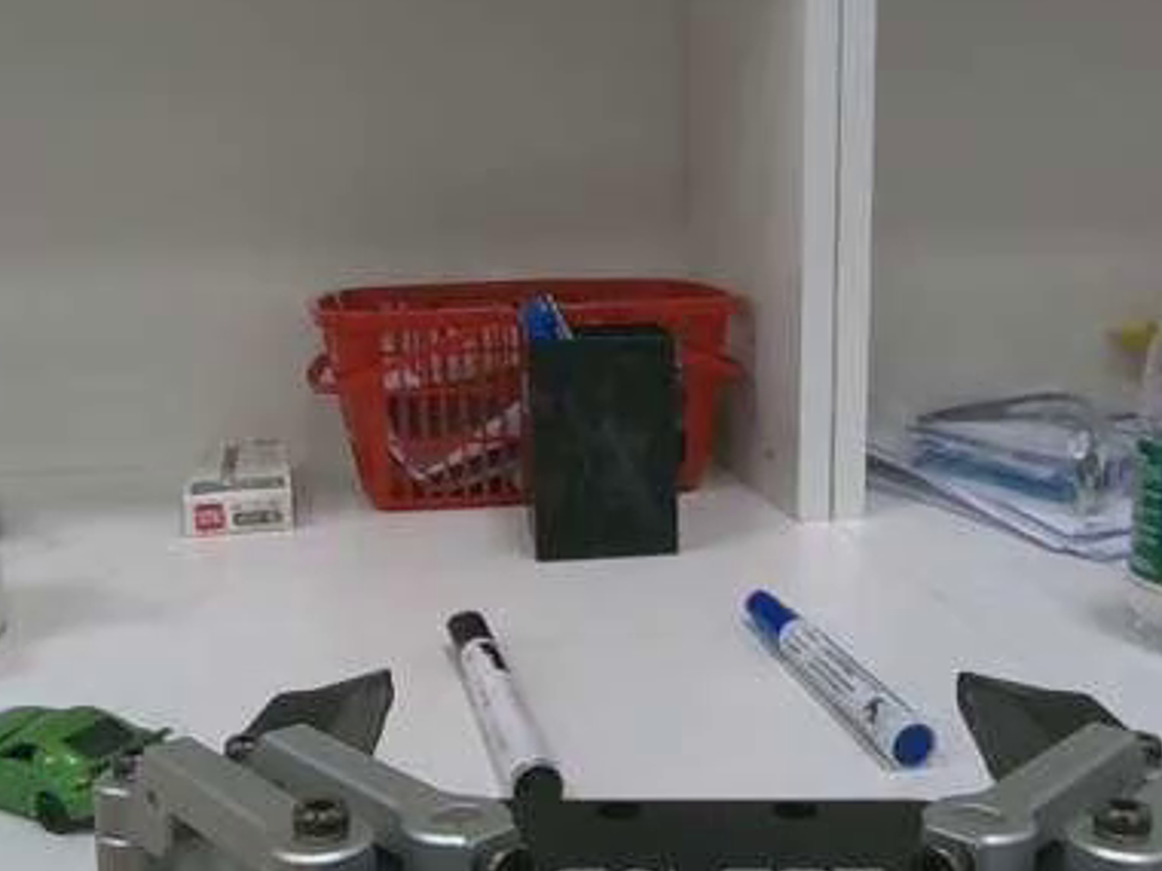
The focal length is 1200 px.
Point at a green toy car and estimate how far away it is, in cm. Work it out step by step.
Position in the image: (25, 762)
Edges: (23, 813), (57, 711)
Apparent span = √((57 − 23)² + (813 − 711)²) = 108 px
Actual span ≈ 3.0 cm
Distance from the camera = focal length × actual span / apparent span = 1200 × 3.0 / 108 = 33.3 cm
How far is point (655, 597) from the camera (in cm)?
52.3
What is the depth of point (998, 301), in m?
0.88
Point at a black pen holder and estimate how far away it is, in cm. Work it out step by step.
Position in the image: (603, 441)
Edges: (603, 331), (603, 557)
Apparent span = 557 − 331 = 226 px
Actual span ≈ 11.0 cm
Distance from the camera = focal length × actual span / apparent span = 1200 × 11.0 / 226 = 58.4 cm
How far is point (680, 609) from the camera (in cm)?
50.9
